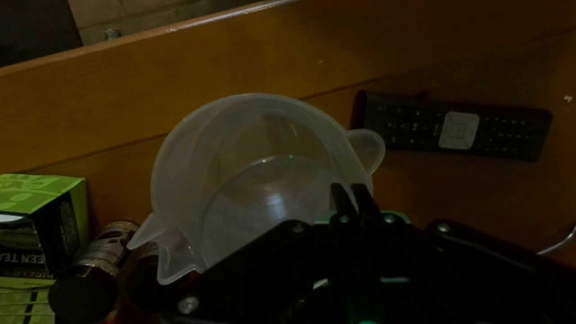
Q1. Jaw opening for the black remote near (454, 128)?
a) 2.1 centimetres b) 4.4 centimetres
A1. b) 4.4 centimetres

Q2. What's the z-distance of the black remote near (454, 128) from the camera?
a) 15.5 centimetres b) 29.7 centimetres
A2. b) 29.7 centimetres

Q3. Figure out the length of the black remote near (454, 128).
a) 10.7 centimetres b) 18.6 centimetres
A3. b) 18.6 centimetres

